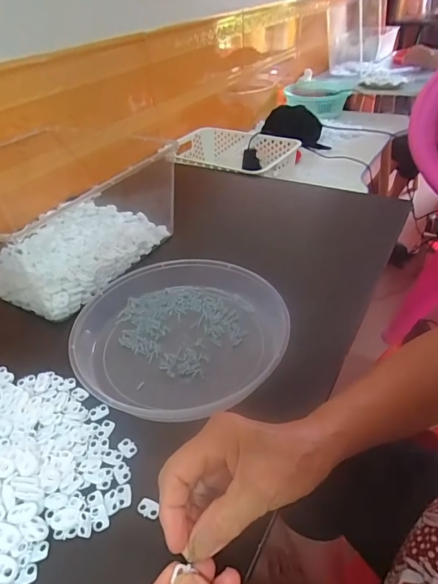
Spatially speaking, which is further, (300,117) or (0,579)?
(300,117)

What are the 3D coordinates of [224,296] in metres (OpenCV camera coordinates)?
(0.008, 0.005, 0.513)

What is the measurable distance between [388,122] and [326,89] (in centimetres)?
30.6

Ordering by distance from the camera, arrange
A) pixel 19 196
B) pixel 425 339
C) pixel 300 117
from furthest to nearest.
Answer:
1. pixel 300 117
2. pixel 19 196
3. pixel 425 339

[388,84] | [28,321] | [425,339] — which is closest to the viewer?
[425,339]

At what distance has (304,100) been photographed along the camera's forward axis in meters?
1.318

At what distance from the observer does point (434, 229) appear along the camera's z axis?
168.7 centimetres

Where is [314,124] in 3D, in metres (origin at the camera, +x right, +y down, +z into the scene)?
(0.321, -0.560, 1.309)

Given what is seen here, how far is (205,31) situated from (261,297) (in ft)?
2.949

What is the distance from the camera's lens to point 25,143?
662 millimetres

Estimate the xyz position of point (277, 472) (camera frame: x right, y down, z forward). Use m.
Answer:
(0.036, 0.111, 0.241)

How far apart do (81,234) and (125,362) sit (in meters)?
0.262

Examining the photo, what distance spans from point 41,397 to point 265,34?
147.8cm

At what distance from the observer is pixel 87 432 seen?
368mm

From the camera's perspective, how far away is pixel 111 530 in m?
0.307

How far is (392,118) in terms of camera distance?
1.372 meters

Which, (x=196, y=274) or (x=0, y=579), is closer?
(x=0, y=579)

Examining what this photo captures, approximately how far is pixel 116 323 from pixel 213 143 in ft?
2.493

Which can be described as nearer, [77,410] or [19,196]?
[77,410]

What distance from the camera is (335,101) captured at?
1.427m

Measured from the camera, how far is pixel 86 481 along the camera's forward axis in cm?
33.2

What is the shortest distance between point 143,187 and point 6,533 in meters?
0.668

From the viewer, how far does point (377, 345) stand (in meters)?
1.433
